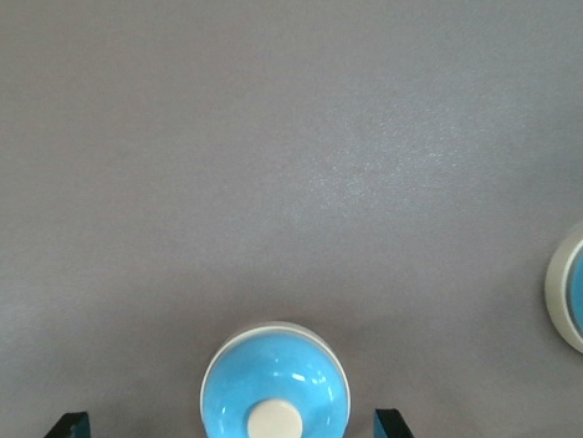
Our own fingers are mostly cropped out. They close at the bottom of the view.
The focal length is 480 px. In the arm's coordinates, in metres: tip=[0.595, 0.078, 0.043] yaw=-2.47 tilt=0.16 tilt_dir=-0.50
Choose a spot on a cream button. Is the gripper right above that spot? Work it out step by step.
Cream button: pixel (274, 423)
Where the gripper would land: (237, 405)
Error right in the picture ≈ 0.014 m
Error up in the picture ≈ -0.006 m
Picture right, in the arm's axes = (cos(yaw), sin(yaw)) = (cos(-2.47), sin(-2.47)) = (-0.783, -0.622)
Picture up, in the arm's axes = (-sin(yaw), cos(yaw)) = (0.622, -0.783)
Move = error right * picture right + error up * picture up = 0.014 * (-0.783, -0.622) + (-0.006) * (0.622, -0.783) = (-0.015, -0.004) m
Goal = tip + move = (0.595, 0.078) + (-0.015, -0.004) = (0.580, 0.074) m
Length of the move = sqrt((-0.015)^2 + (-0.004)^2) = 0.016 m
Lined up (within 0.02 m)? 0.016 < 0.02, so yes
